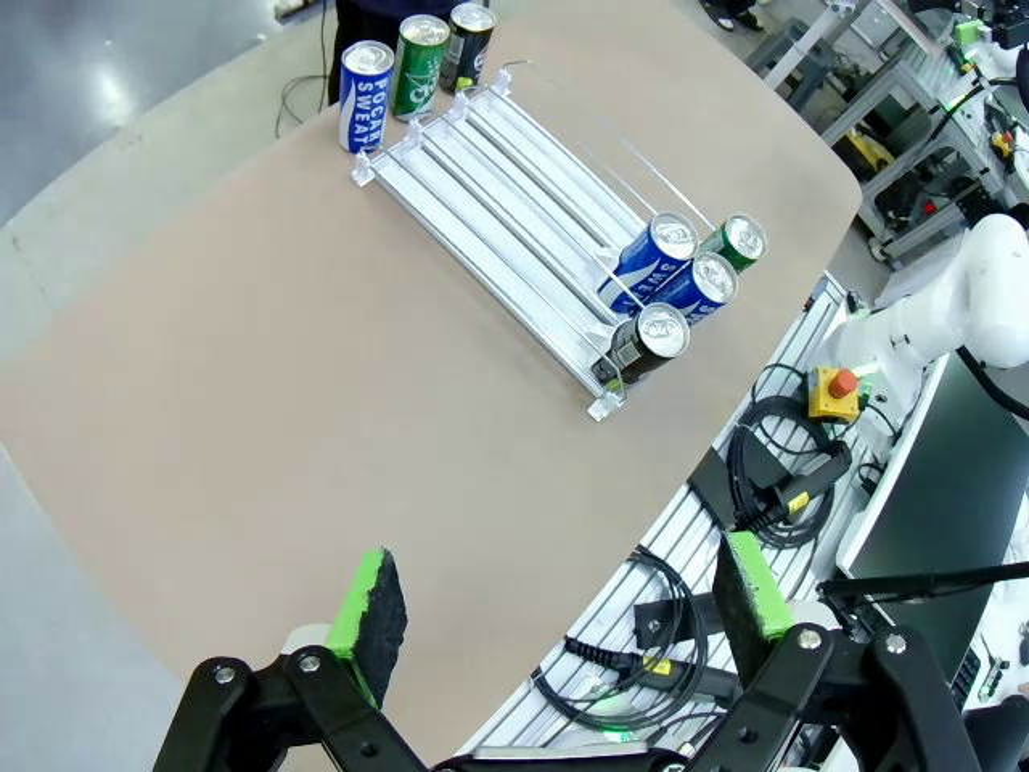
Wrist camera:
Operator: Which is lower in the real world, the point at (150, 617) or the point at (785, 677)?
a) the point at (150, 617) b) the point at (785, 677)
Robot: a) the point at (150, 617)
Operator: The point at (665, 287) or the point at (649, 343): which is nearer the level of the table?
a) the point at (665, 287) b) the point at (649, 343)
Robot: a) the point at (665, 287)
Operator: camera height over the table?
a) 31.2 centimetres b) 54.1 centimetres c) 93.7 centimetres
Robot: b) 54.1 centimetres
